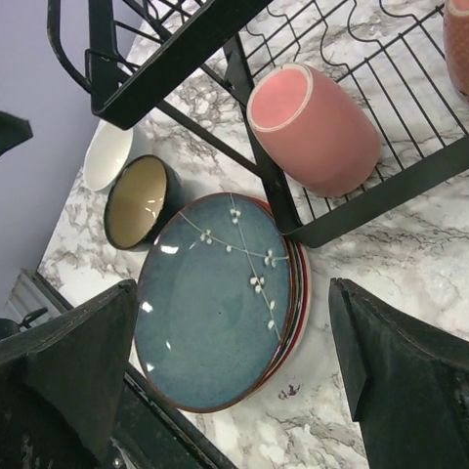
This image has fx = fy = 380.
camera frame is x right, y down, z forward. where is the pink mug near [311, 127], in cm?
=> (4.3, -7.8, 27.1)
